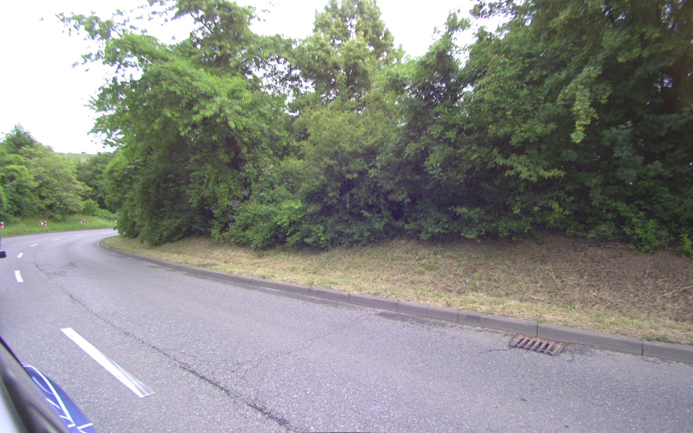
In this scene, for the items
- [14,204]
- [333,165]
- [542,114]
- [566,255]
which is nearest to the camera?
[542,114]

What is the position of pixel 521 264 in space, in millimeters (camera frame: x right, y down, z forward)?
(3316, 876, 6606)

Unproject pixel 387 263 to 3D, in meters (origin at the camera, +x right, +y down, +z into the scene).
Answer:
(1.07, 1.09, 8.24)

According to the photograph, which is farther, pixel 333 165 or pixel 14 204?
pixel 14 204

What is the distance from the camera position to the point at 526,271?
252 inches

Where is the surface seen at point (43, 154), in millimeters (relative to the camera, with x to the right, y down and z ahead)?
(-39959, -7964, 48285)

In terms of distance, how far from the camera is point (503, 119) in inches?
233

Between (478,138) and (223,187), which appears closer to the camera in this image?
(478,138)

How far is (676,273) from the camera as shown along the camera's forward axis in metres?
5.22

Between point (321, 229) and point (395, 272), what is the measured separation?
2798 mm

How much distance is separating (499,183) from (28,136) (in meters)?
63.2

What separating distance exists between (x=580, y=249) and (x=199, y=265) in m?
10.0

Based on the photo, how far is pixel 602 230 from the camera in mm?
6432

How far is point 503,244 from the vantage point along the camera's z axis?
729cm

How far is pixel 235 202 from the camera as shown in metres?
13.0

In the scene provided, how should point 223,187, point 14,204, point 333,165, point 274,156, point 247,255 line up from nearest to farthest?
point 333,165 < point 247,255 < point 223,187 < point 274,156 < point 14,204

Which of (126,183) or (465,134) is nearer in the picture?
(465,134)

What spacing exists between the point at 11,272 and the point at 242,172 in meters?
7.57

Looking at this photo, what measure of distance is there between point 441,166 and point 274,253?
6.08 m

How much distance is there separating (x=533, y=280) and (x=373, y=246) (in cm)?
392

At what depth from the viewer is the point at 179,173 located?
15.1m

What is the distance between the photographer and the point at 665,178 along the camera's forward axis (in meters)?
5.73

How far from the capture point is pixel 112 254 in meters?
17.7
